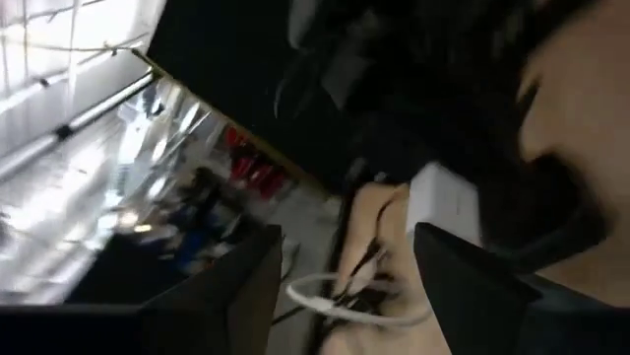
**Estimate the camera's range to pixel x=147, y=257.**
About 2.90 m.

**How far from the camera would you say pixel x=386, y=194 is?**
About 0.55 m.

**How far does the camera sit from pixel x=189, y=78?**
About 1.36 m.

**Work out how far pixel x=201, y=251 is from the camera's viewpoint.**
About 3.34 m.

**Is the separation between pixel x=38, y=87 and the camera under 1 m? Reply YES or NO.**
NO.

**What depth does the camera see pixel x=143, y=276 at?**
About 2.82 m.

